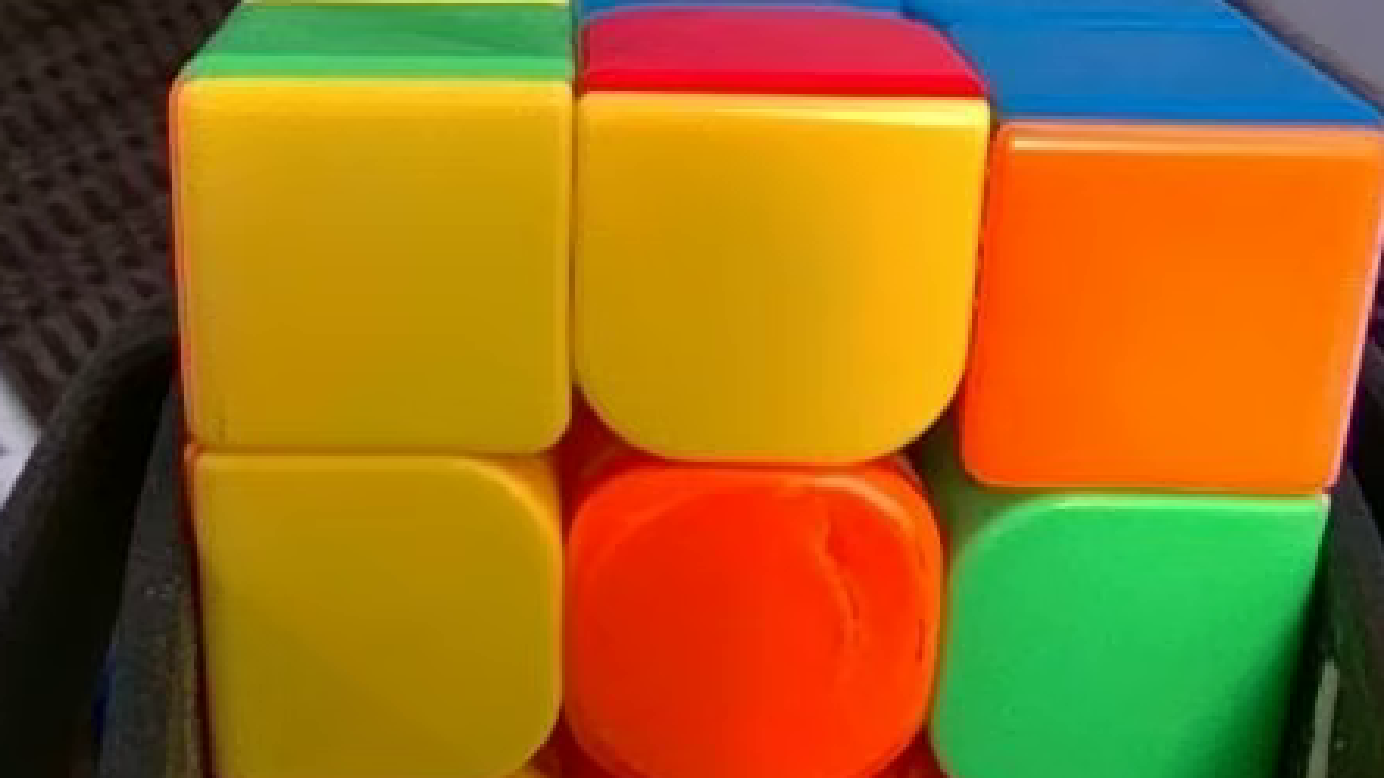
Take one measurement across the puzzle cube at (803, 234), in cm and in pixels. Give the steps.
Real span ≈ 2.0 cm
Edges: (573, 234), (973, 234)
Span in the image = 973 - 573 = 400 px
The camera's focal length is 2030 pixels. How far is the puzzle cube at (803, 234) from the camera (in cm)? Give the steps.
Depth = focal length × real span / span in the image = 2030 × 2.0 / 400 = 10.2 cm
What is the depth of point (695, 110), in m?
0.100
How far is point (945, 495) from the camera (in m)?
0.110
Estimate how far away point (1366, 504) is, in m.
0.114
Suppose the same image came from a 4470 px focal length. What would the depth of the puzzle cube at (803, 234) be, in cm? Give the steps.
Depth = focal length × real span / span in the image = 4470 × 2.0 / 400 = 22.4 cm
